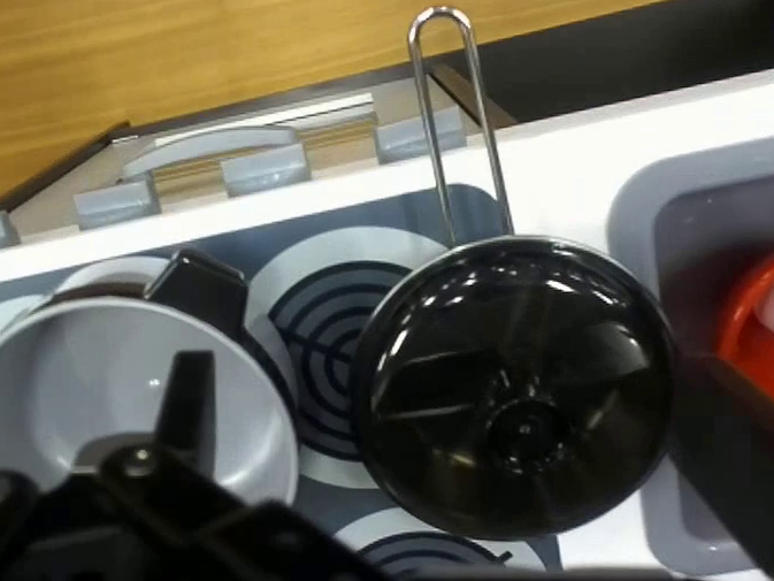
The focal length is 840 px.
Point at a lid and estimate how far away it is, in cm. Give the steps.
Location: (513, 384)
Edges: (512, 237), (512, 536)
Size in the image = 536 - 237 = 299 px
Real size ≈ 11.4 cm
Depth = focal length × real size / size in the image = 840 × 11.4 / 299 = 32.0 cm
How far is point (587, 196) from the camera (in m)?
0.314
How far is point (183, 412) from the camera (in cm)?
13.1
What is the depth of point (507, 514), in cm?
31.8
